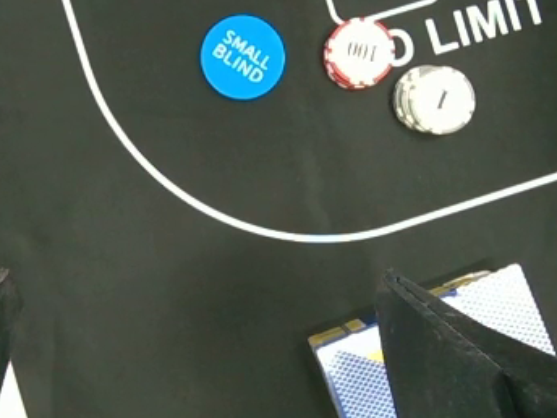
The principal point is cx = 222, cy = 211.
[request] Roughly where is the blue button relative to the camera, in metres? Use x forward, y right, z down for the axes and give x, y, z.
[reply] (0.379, 0.011, -0.096)
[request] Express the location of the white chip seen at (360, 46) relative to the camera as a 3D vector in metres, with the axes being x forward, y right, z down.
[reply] (0.376, 0.082, -0.098)
